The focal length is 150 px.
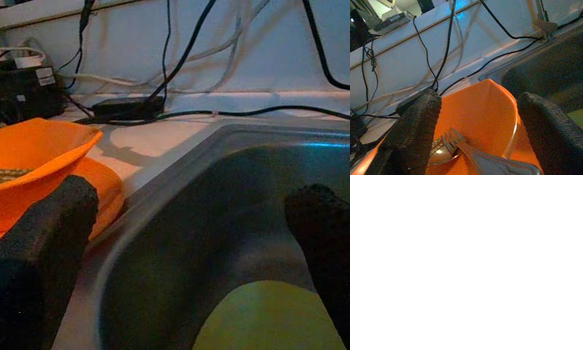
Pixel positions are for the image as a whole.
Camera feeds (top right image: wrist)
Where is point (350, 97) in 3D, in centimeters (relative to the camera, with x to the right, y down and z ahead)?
(-38.4, 3.3, 50.0)

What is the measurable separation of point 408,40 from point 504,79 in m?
0.310

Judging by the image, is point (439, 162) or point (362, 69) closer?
point (439, 162)

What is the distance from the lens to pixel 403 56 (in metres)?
0.473

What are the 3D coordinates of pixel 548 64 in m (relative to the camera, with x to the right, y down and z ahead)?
(0.245, -0.068, 0.449)

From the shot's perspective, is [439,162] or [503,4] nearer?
[439,162]

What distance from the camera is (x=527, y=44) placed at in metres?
0.505

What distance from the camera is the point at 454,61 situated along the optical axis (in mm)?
508

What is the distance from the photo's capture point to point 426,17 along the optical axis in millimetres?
439

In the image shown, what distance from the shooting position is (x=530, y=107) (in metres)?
0.086

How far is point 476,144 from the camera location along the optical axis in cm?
20.2

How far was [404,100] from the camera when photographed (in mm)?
513

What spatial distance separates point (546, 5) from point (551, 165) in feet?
1.858

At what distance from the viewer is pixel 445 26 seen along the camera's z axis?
45.7cm

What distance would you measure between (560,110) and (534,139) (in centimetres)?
2.2

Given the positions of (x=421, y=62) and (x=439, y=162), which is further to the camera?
(x=421, y=62)
